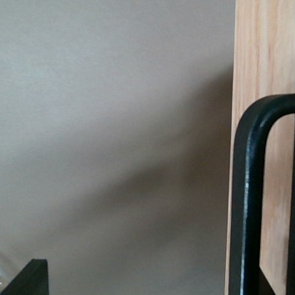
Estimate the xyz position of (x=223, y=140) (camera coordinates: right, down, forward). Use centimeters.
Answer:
(8.9, -0.8, 37.1)

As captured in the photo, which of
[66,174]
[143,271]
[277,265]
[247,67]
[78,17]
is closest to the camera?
[277,265]

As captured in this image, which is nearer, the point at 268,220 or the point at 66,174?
the point at 268,220

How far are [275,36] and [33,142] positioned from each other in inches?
10.49

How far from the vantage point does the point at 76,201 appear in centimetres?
35.6

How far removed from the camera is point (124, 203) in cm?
36.4

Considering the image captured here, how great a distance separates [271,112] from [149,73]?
0.827 feet

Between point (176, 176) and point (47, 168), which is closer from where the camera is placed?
point (47, 168)

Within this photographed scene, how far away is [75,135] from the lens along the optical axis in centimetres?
34.5

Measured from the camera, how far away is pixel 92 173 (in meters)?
0.354

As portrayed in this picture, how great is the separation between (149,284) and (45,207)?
0.152 m

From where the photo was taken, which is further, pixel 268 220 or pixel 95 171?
pixel 95 171

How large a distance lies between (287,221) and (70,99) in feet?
0.847

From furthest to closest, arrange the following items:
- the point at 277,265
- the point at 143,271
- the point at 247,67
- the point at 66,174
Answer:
the point at 143,271 > the point at 66,174 > the point at 247,67 > the point at 277,265

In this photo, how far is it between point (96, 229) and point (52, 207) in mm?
53

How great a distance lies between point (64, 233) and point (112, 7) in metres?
0.246

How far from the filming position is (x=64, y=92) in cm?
33.7

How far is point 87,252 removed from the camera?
36.5 cm

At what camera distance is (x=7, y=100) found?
33.0cm

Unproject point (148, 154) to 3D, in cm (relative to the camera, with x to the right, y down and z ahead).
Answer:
(0.1, 0.7, 35.9)

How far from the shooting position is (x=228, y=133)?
14.61 inches

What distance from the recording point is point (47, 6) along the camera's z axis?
322mm

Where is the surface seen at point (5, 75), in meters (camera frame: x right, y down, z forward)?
(-0.141, -0.072, 0.326)
